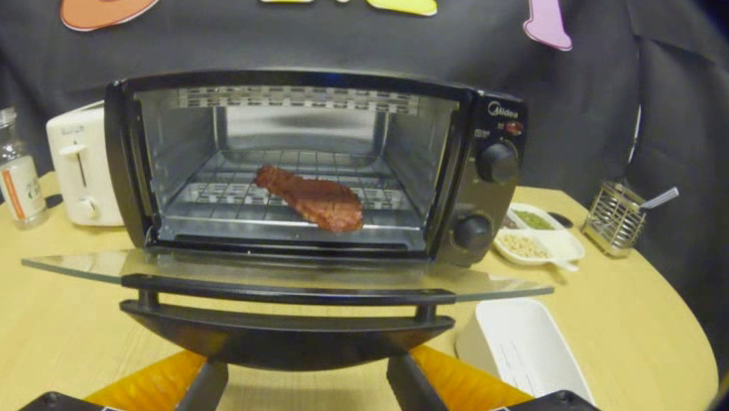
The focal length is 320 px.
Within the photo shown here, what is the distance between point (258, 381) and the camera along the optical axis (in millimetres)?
167

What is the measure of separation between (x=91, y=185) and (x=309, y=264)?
26.7cm

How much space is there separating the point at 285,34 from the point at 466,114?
44.9cm

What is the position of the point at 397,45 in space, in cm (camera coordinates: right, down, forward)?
(7.7, -35.8, 54.9)

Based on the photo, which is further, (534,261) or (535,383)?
(534,261)

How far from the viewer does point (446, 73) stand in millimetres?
590

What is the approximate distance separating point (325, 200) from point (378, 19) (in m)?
0.478

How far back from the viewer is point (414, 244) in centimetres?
29.4

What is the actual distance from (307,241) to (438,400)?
0.211m

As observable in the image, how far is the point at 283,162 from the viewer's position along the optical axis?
425 millimetres

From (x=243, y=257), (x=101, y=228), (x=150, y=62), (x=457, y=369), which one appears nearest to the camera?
(x=457, y=369)

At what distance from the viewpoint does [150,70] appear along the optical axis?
45.5 centimetres

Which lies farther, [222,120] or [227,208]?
[222,120]

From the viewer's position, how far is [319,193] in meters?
0.292

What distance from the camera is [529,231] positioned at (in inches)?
15.63

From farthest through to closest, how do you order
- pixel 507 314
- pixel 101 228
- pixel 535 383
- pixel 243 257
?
1. pixel 101 228
2. pixel 243 257
3. pixel 507 314
4. pixel 535 383

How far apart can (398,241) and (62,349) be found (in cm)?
31.8

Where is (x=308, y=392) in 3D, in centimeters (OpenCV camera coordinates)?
(-3.0, 13.6, 16.8)

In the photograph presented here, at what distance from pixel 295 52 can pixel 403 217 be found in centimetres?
42.5

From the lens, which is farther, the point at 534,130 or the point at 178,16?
the point at 534,130

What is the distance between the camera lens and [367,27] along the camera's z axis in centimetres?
52.3

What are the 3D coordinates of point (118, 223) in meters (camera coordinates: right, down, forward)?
(-0.282, 0.021, 0.289)

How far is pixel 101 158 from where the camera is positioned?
0.813 feet
